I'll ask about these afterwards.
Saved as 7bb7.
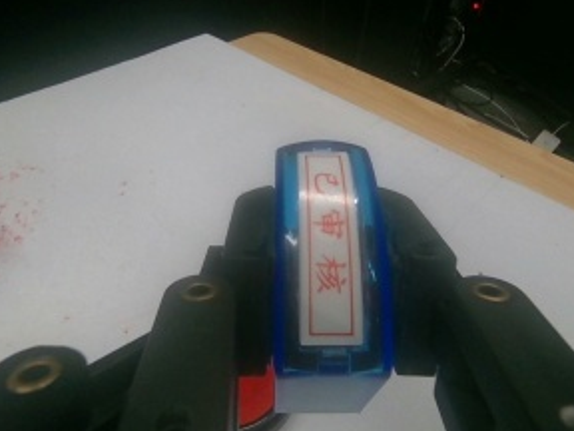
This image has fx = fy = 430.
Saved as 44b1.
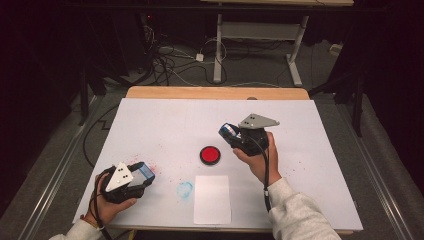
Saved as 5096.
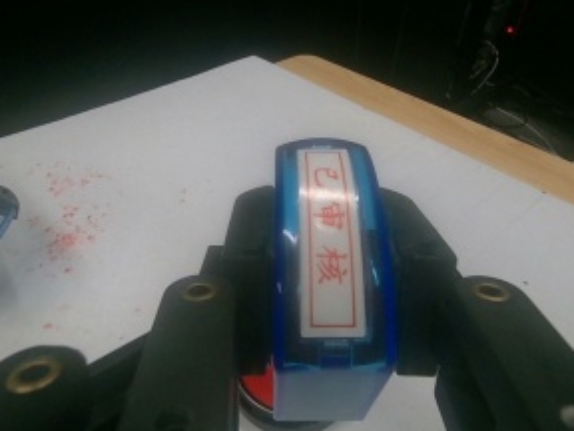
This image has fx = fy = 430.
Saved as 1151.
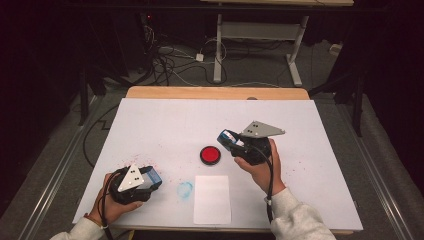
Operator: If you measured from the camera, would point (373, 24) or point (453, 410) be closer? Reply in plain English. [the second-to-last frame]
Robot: Of point (373, 24) and point (453, 410), the lower depth value goes to point (453, 410).
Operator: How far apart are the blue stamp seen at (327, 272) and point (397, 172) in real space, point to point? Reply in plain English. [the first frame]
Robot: Straight-line distance, the blue stamp seen at (327, 272) to point (397, 172): 29 cm.
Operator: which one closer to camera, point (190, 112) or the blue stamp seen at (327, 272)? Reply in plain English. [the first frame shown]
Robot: Of point (190, 112) and the blue stamp seen at (327, 272), the one in front from the camera's view is the blue stamp seen at (327, 272).
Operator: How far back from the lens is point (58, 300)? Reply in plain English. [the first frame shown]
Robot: Point (58, 300) sits 26 cm from the camera.
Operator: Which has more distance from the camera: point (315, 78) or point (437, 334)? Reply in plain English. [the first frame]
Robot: Measured from the camera, the farther of point (437, 334) and point (315, 78) is point (315, 78).
